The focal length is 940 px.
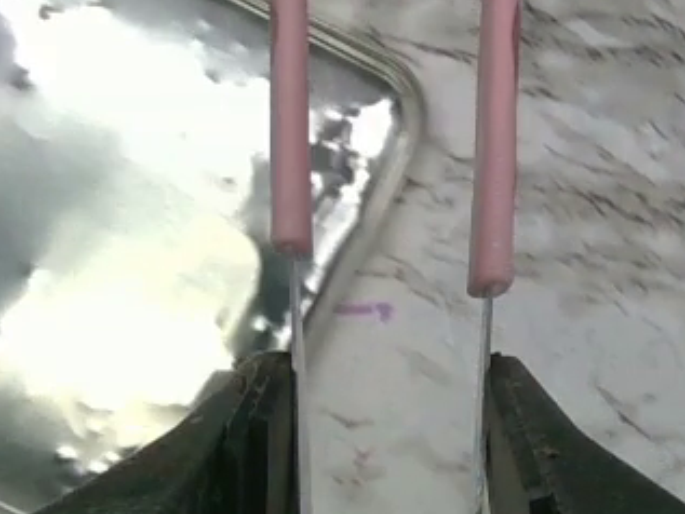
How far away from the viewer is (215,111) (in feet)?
0.960

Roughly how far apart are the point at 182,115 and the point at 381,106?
61 millimetres

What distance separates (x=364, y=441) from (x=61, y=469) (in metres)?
0.095

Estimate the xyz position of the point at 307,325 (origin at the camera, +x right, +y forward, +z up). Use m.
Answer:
(-0.010, 0.295, -0.021)

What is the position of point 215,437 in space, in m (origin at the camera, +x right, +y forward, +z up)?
(-0.014, 0.108, -0.020)

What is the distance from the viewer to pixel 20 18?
294 mm

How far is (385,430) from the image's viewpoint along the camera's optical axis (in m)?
0.297

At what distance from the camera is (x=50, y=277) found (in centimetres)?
29.8

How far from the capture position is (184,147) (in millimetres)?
294

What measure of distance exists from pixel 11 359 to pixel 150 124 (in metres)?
0.085

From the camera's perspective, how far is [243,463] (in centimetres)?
10.2

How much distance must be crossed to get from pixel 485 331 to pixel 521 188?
0.046 metres

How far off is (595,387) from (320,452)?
3.52 inches

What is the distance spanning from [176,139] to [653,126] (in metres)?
0.148

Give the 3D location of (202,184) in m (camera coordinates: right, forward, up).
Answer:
(-0.042, 0.294, 0.022)

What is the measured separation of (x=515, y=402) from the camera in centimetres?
11.6

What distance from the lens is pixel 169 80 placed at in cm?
29.3

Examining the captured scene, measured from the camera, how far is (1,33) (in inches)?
11.61
